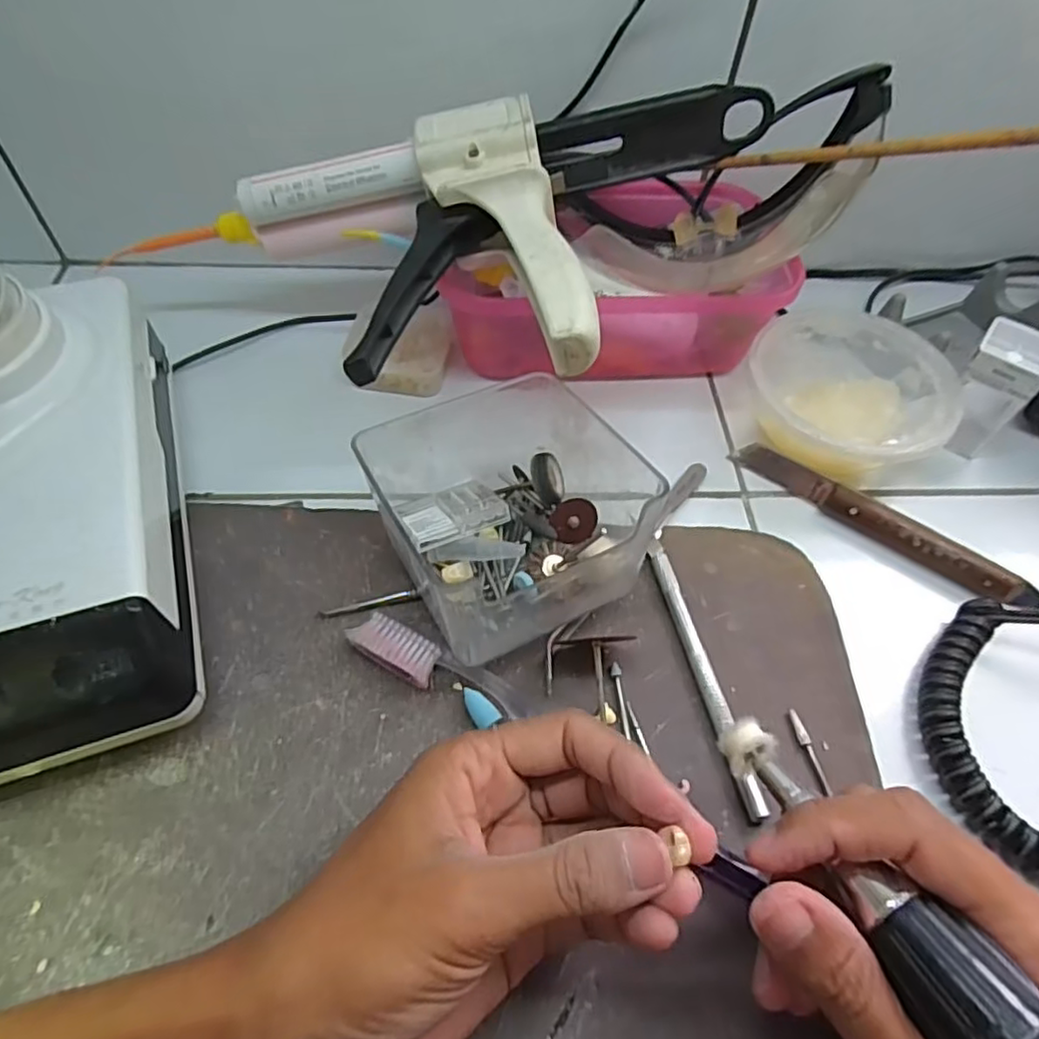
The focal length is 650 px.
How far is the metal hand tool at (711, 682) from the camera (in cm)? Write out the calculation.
Opposite edges: (653, 543), (761, 822)
Physical span across the view ≈ 12.7 cm
Span in the image = √((761 − 653)² + (822 − 543)²) = 299 px
Distance = focal length × physical span ÷ span in the image = 650 × 12.7 ÷ 299 = 27.6 cm
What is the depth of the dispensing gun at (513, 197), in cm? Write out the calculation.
Opposite edges: (349, 378), (770, 96)
Physical span across the view ≈ 23.1 cm
Span in the image = √((770 − 349)² + (378 − 96)²) = 507 px
Distance = focal length × physical span ÷ span in the image = 650 × 23.1 ÷ 507 = 29.6 cm
